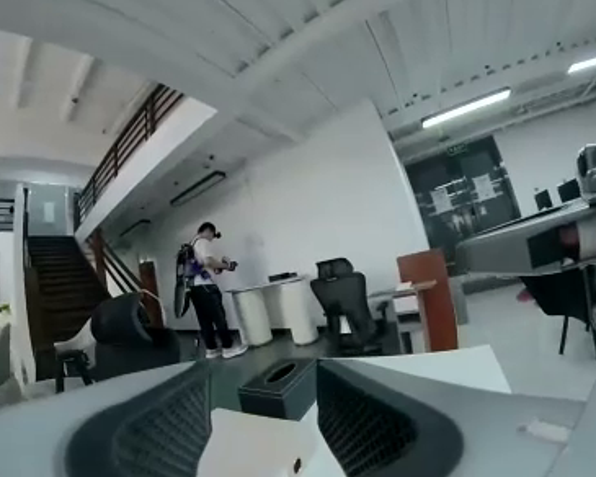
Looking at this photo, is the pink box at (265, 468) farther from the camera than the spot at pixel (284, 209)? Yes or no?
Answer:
no
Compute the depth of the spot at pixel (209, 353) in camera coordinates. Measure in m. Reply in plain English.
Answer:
Looks like 2.65 metres.
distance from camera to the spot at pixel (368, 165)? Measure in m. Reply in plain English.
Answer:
It's about 2.76 metres away.
